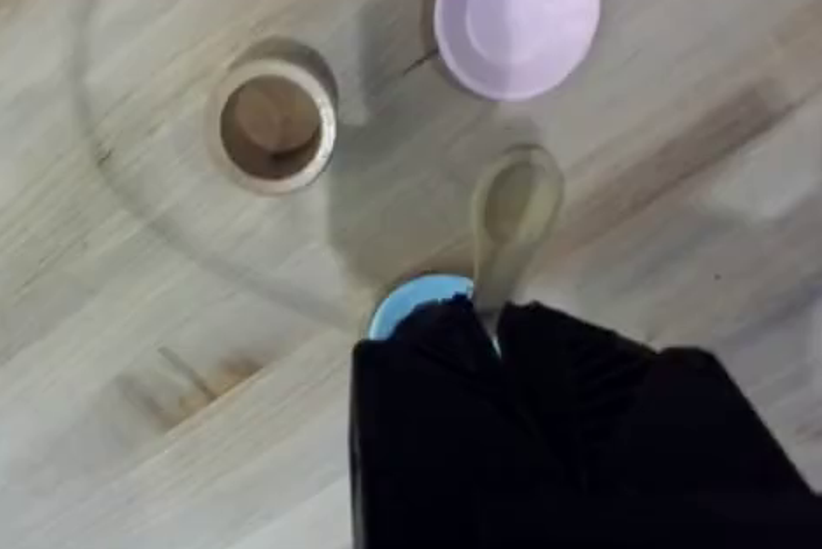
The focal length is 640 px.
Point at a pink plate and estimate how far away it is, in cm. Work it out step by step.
Position in the image: (516, 18)
Edge pixels: (435, 23), (596, 23)
Apparent size = 596 - 435 = 161 px
Real size ≈ 7.8 cm
Distance from the camera = focal length · real size / apparent size = 640 · 7.8 / 161 = 31.0 cm
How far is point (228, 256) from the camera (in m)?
0.354
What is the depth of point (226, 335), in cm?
37.0
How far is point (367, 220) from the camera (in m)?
0.350
